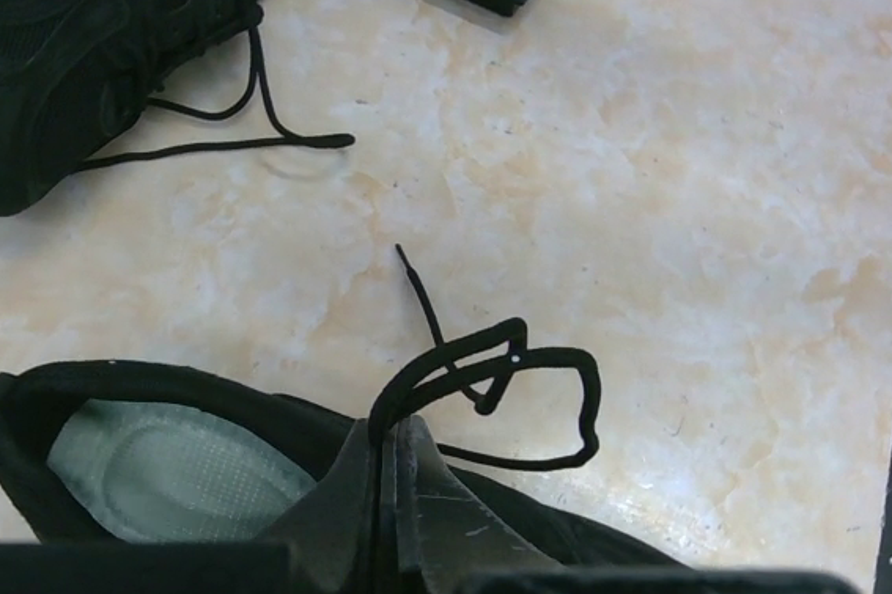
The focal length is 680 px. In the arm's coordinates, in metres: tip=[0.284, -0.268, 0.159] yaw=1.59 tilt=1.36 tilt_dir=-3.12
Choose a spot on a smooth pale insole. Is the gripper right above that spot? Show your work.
Smooth pale insole: pixel (173, 476)
Spot straight below the gripper: (389, 556)
Offset right in the picture ≈ -0.068 m
Offset up in the picture ≈ 0.009 m
Picture right, in the arm's axes = (cos(yaw), sin(yaw)) = (cos(1.59), sin(1.59)) = (-0.019, 1.000)
Picture up, in the arm's axes = (-sin(yaw), cos(yaw)) = (-1.000, -0.019)
Move = offset right · picture right + offset up · picture up = -0.068 · (-0.019, 1.000) + 0.009 · (-1.000, -0.019) = (-0.008, -0.068) m
Target = tip + move = (0.284, -0.268) + (-0.008, -0.068) = (0.276, -0.336) m
Distance to move = √((-0.008)² + (-0.068)²) = 0.068 m
Lined up (within 0.02 m)? 0.068 ≥ 0.02, so no
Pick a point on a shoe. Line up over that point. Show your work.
Shoe: pixel (35, 49)
Spot straight below the gripper: (389, 556)
Offset right in the picture ≈ -0.140 m
Offset up in the picture ≈ 0.171 m
Picture right, in the arm's axes = (cos(yaw), sin(yaw)) = (cos(1.59), sin(1.59)) = (-0.019, 1.000)
Picture up, in the arm's axes = (-sin(yaw), cos(yaw)) = (-1.000, -0.019)
Move = offset right · picture right + offset up · picture up = -0.140 · (-0.019, 1.000) + 0.171 · (-1.000, -0.019) = (-0.168, -0.143) m
Target = tip + move = (0.284, -0.268) + (-0.168, -0.143) = (0.116, -0.411) m
Distance to move = √((-0.168)² + (-0.143)²) = 0.221 m
Lined up to begin with (within 0.02 m)? 0.221 ≥ 0.02, so no
